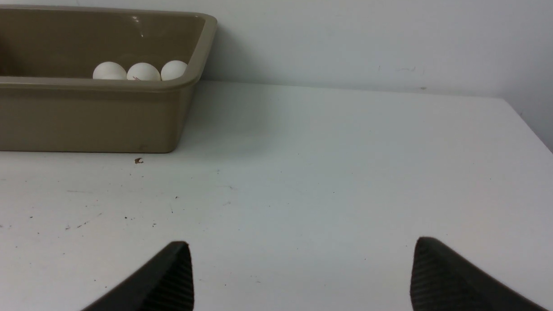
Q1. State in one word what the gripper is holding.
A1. Nothing

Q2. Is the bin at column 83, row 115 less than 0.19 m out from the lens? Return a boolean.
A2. False

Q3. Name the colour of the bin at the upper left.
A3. Dull olive brown

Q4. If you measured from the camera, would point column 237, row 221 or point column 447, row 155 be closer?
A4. Point column 237, row 221.

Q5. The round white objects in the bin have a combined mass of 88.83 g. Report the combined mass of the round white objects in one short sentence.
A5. Their combined mass is 88.83 g.

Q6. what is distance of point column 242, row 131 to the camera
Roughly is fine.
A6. ~0.48 m.

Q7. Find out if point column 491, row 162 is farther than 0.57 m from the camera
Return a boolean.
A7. False

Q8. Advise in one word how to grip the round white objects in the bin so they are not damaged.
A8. Gently

